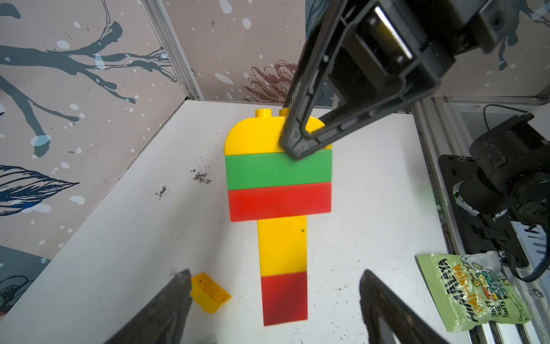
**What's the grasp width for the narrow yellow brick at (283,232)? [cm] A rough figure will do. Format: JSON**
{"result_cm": 3}

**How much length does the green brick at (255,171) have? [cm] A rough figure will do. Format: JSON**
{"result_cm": 6}

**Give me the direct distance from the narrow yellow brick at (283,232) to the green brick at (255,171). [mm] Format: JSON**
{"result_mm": 42}

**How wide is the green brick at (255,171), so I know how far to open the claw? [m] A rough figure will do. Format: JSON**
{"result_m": 0.02}

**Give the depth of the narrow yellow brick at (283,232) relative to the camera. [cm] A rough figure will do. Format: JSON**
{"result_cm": 12}

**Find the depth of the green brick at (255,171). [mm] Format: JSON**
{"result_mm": 110}

